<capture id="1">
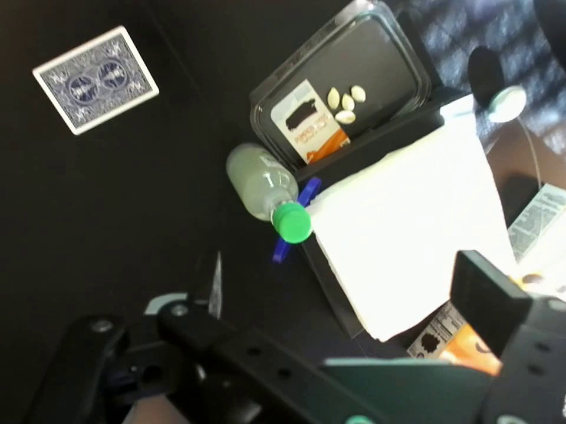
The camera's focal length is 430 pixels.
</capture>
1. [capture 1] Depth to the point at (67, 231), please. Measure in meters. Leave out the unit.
0.424
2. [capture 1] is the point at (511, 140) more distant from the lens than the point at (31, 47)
yes
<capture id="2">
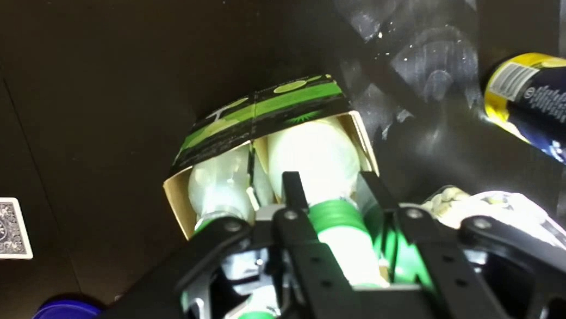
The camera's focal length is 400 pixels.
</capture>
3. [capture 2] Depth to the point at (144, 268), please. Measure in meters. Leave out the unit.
0.371
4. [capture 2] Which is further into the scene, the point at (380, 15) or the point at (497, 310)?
point at (380, 15)
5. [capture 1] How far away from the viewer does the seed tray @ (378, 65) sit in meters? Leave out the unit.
0.438
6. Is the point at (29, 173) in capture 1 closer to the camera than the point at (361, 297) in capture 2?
no
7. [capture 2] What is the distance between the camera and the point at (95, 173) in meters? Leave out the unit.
0.332
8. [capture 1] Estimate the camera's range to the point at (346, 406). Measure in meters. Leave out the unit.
0.073
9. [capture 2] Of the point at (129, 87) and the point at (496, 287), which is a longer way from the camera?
point at (129, 87)
